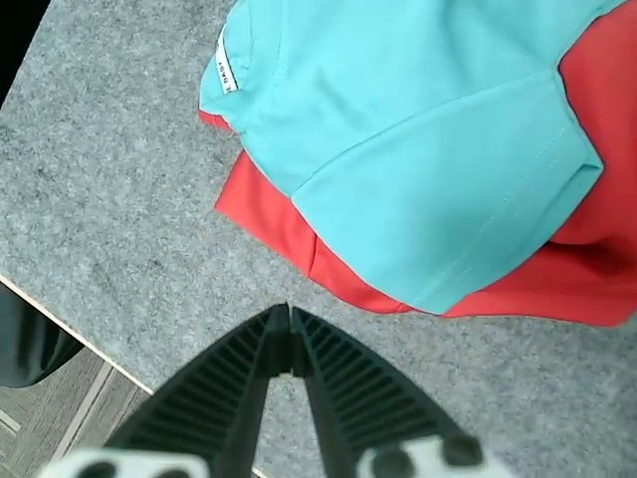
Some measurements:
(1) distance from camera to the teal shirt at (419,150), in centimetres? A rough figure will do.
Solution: 20 centimetres.
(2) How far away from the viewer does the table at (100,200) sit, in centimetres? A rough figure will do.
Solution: 31 centimetres.
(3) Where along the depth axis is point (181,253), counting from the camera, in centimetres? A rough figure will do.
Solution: 30 centimetres.
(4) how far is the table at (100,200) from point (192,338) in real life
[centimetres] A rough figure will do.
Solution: 11 centimetres.
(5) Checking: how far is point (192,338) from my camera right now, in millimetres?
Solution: 298 millimetres.
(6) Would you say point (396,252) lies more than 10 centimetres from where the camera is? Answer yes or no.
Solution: Yes.
